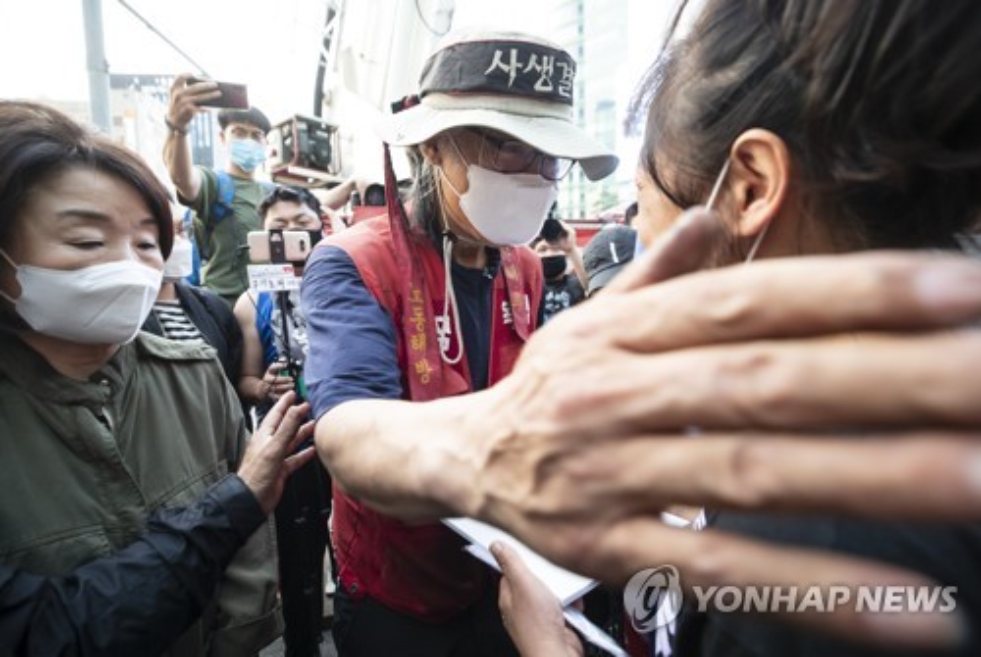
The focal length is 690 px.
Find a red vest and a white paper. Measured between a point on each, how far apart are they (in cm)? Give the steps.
Red vest: at (385, 540), depth: about 95.5 cm
White paper: at (528, 555), depth: about 89.1 cm
Offset in the image plane: about 19.6 cm
Depth offset = 95.5 - 89.1 = 6.4 cm
Distance = sqrt(offset in the image plane^2 + depth offset^2) = sqrt(19.6^2 + 6.4^2) = 20.6 cm
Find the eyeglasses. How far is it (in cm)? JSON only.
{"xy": [520, 157], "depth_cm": 98.6}
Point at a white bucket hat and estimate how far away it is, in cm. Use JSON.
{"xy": [501, 97], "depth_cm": 92.5}
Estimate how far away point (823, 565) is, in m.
0.376
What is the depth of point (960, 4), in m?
0.472
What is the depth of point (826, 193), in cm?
53.8
